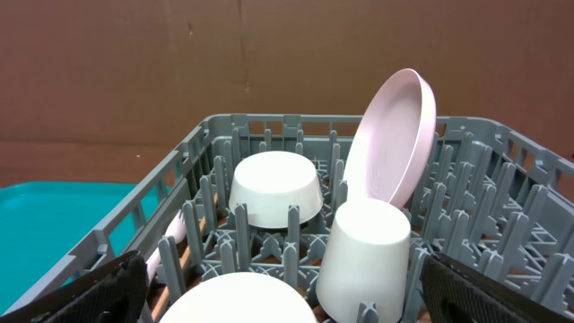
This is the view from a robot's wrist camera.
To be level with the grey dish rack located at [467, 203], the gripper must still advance 10 in.
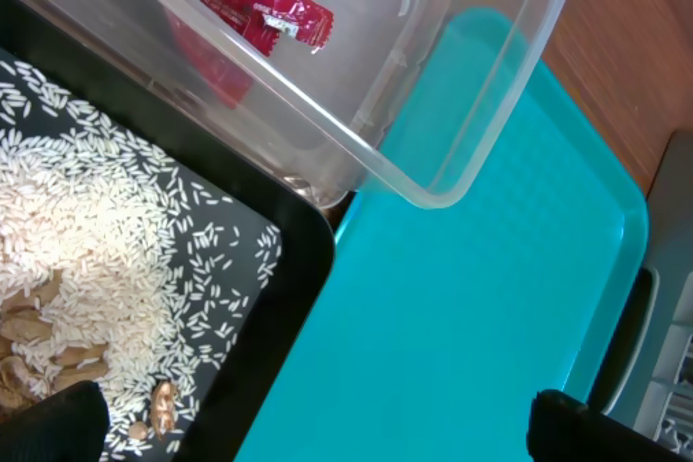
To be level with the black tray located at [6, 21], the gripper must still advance 5 in.
